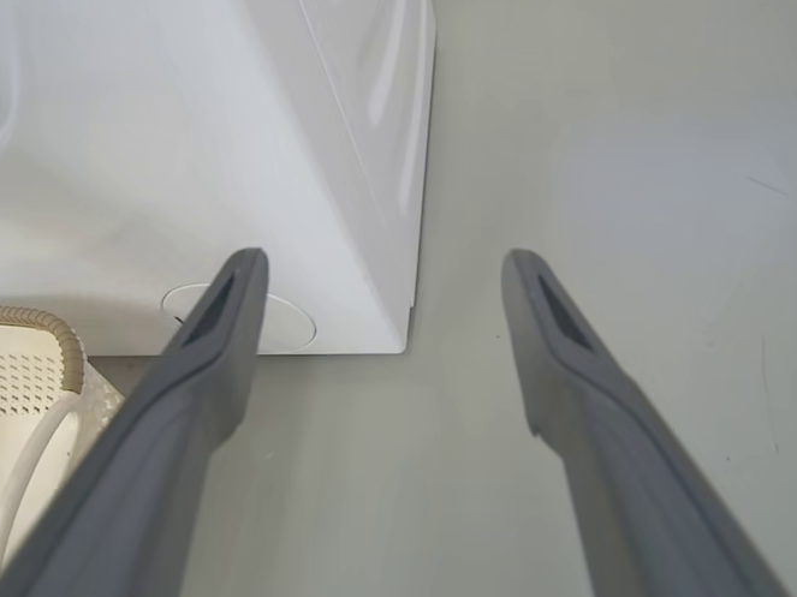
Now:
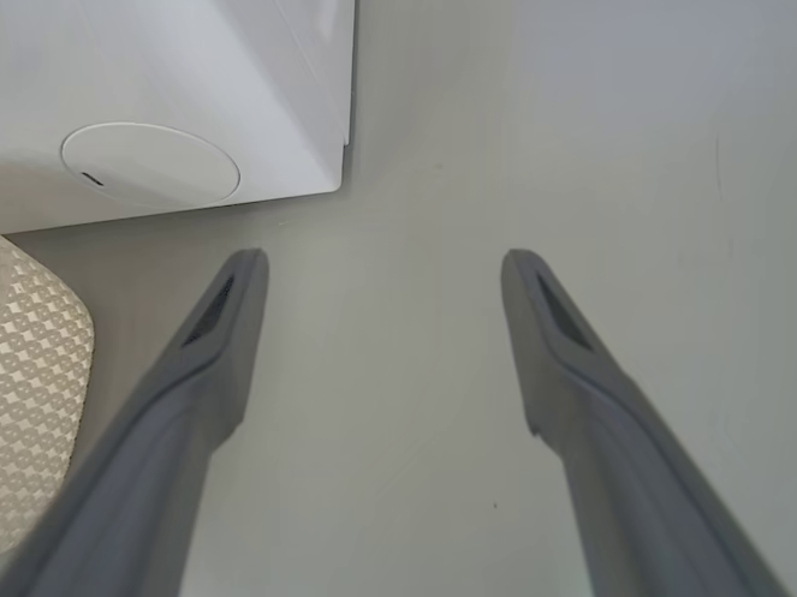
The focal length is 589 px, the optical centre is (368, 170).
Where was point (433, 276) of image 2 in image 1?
[488, 451]
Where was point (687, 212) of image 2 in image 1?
[733, 413]
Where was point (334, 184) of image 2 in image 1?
[400, 346]
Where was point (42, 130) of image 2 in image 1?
[152, 280]
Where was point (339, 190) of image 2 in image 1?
[404, 352]
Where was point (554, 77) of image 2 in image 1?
[607, 264]
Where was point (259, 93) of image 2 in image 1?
[349, 272]
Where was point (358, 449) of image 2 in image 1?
out of view
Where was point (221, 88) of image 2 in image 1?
[318, 265]
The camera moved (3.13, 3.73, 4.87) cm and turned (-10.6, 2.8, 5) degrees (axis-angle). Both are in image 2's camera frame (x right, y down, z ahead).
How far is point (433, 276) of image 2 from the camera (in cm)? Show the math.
Same point in image 1: (488, 451)
Lens distortion: small
Without the rotation = (488, 451) rotated by (10.6, -2.8, -5) degrees = (469, 316)
Shift in y = 316 - 276 = 40 px
Pixels from centre = 316 - 170 = 146 px
Depth = (focal length * move down - pixels from centre * move ahead) / shift = (589 * 3.73 - 146 * 4.87) / 40 = (2196.97 - 711.02) / 40 = 1485.95 / 40 = 37.1 cm
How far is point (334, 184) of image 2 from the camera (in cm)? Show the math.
Same point in image 1: (400, 346)
Lens distortion: small
Without the rotation = (400, 346) rotated by (10.6, -2.8, -5) degrees = (380, 230)
Shift in x = 380 - 334 = 46 px
Pixels from centre = 380 - 368 = 12 px
Depth = (focal length * move right - pixels from centre * move ahead) / shift = (589 * 3.13 - 12 * 4.87) / 46 = (1843.57 - 58.44) / 46 = 1785.13 / 46 = 38.8 cm
